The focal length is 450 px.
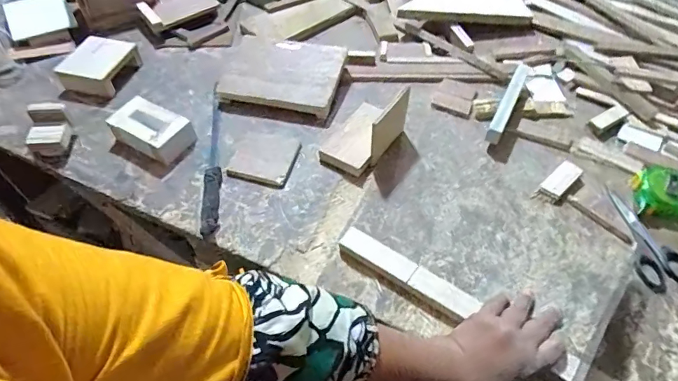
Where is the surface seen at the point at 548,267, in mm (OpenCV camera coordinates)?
(248, 91, 538)

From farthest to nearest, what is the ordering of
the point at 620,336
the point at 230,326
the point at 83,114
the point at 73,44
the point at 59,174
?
the point at 73,44
the point at 83,114
the point at 59,174
the point at 620,336
the point at 230,326

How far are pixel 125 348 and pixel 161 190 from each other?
43.1cm

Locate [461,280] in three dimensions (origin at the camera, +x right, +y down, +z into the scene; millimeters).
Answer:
(143, 105, 530)

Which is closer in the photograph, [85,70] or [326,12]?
[85,70]

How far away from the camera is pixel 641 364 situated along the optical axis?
469mm

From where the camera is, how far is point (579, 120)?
68.8cm

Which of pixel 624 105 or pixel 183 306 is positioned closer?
pixel 183 306

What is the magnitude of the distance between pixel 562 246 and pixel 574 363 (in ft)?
0.500

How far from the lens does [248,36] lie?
782 mm

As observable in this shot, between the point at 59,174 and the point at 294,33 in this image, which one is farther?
the point at 294,33

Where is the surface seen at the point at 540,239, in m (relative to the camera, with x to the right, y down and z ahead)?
(0.250, 0.061, 0.563)

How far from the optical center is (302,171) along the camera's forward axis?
0.633m

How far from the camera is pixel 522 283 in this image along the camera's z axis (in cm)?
52.7

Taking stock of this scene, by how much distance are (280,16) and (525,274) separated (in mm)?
632

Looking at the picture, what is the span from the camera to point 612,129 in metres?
0.674

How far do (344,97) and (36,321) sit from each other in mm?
595

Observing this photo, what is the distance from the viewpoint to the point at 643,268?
537 millimetres

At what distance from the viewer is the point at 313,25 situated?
0.843 meters

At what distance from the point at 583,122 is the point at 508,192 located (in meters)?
0.192

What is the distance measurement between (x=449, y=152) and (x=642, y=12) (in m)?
0.552

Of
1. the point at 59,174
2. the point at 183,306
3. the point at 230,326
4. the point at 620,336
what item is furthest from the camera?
the point at 59,174

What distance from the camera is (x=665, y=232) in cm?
57.1
